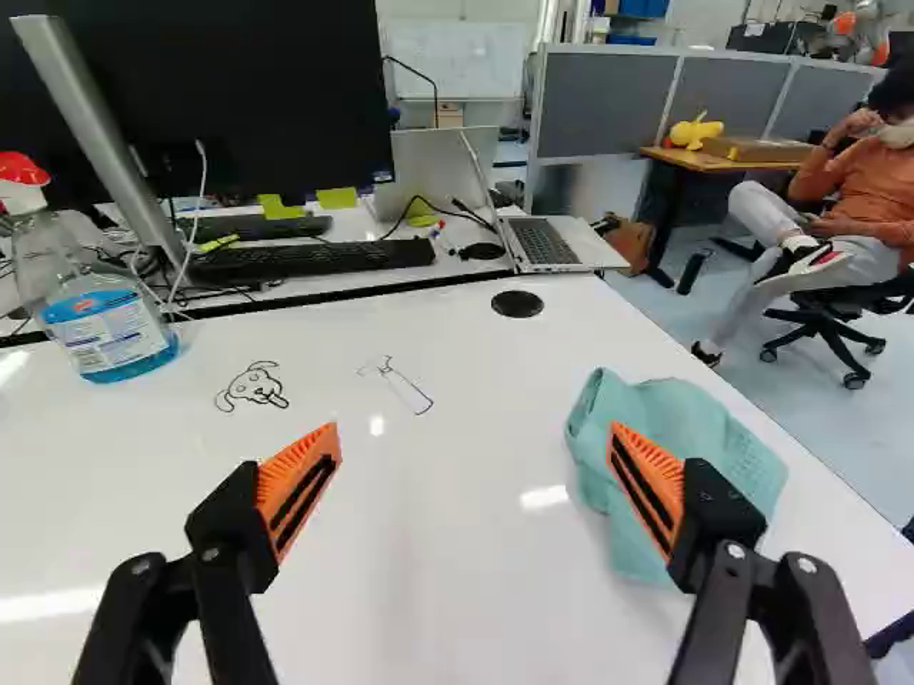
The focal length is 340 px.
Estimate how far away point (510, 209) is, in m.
0.988
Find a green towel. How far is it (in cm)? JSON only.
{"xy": [674, 413], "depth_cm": 34.1}
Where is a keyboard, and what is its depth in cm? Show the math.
Location: (230, 264)
Opposite edges: (190, 267), (434, 256)
Size in pixels = sqrt((434 - 190)^2 + (267 - 256)^2) = 244 px
Real size: about 44.1 cm
Depth = focal length * real size / size in pixels = 340 * 44.1 / 244 = 61.5 cm
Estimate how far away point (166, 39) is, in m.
0.439
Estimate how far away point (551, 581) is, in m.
0.265
